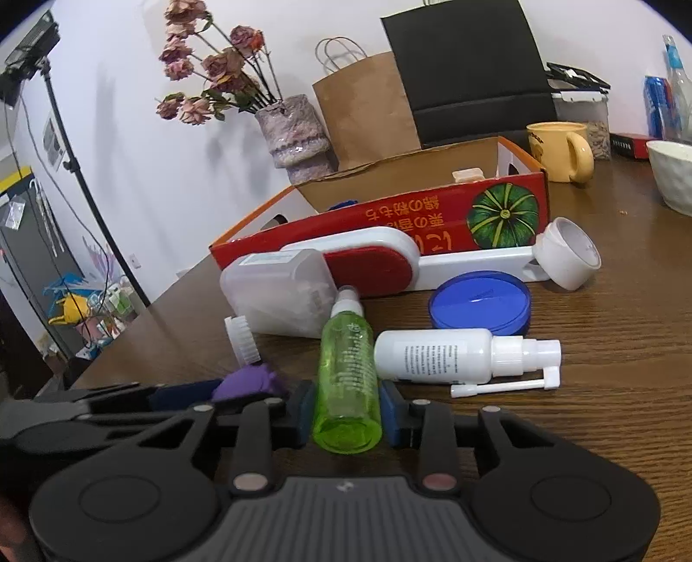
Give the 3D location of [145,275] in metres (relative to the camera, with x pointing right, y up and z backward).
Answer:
(-1.083, 0.199, -1.484)

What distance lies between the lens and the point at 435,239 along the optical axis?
0.250m

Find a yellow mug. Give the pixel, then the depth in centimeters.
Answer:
(560, 148), 31.3 centimeters

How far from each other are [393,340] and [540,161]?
379 mm

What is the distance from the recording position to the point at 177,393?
18.4cm

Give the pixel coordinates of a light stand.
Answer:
[66, 132]

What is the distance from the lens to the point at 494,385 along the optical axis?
146mm

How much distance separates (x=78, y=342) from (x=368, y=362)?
3013 millimetres

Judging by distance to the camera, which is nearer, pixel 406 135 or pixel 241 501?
pixel 241 501

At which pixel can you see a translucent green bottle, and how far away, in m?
(346, 372), 0.138 m

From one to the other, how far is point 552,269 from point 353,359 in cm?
14.2

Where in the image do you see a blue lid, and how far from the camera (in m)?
(479, 302), 0.188 m

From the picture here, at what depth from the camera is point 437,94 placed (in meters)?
0.445

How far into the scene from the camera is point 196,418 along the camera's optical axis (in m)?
0.081

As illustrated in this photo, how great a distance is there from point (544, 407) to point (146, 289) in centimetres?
191.6

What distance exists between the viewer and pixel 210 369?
10.28 inches

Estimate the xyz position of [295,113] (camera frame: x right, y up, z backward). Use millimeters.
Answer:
(-109, 416, -576)

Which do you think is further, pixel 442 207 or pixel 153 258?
pixel 153 258

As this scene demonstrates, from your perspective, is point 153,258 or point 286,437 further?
point 153,258

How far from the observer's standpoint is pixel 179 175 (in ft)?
3.117

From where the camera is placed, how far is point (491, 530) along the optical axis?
40 mm
